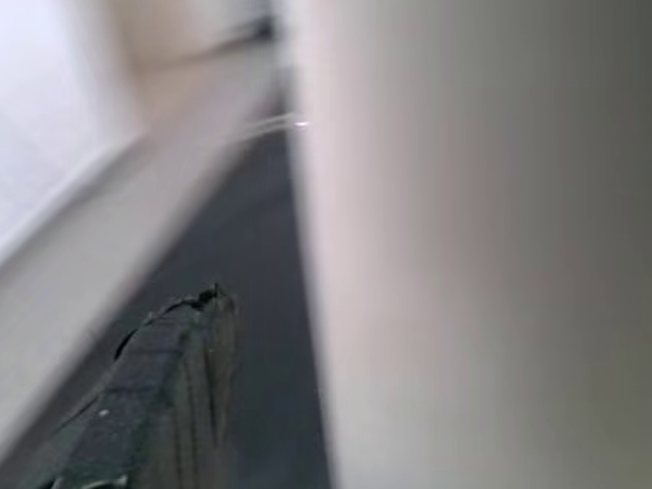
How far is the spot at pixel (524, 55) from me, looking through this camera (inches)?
2.3 inches
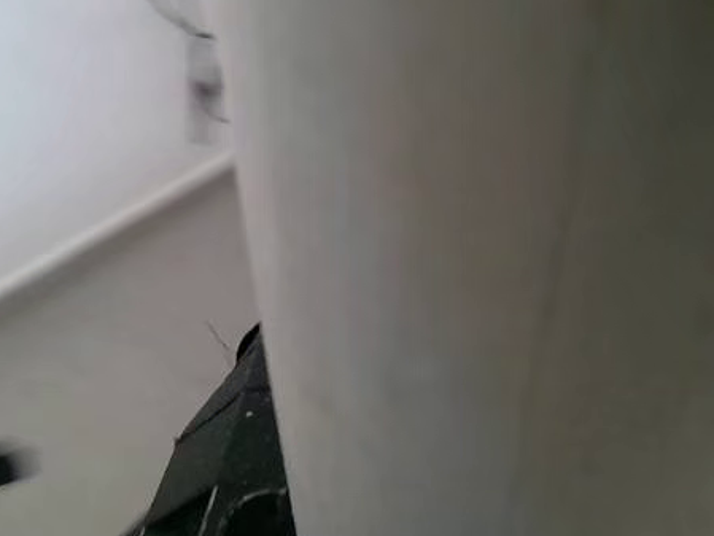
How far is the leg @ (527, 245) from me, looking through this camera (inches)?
1.8 inches
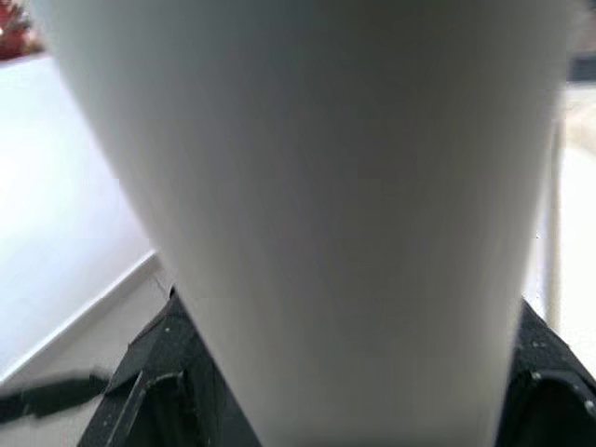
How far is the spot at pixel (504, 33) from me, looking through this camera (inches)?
1.6 inches
